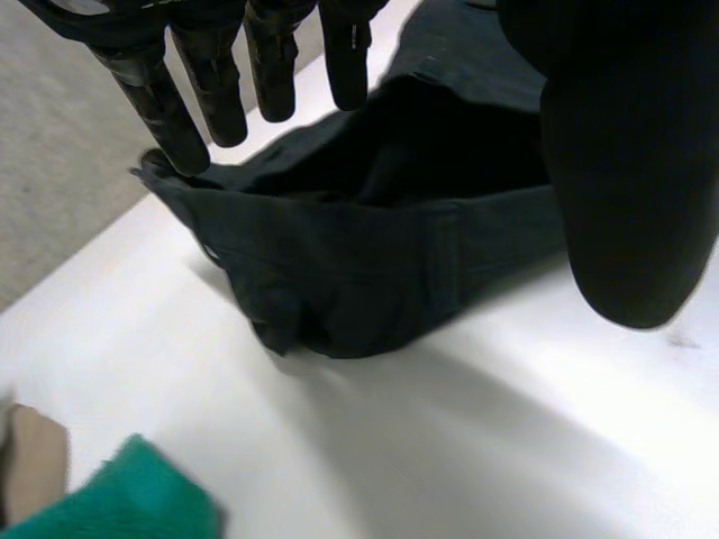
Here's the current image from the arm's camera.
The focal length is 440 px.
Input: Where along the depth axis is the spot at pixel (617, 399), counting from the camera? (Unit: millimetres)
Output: 180 millimetres
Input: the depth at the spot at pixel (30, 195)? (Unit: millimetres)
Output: 579 millimetres
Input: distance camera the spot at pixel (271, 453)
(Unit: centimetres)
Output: 23.7 centimetres
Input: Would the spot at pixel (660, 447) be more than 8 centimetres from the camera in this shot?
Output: yes
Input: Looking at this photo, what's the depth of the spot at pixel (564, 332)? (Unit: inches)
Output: 8.2 inches
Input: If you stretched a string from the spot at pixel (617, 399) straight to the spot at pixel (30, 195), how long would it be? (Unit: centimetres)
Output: 69.1 centimetres
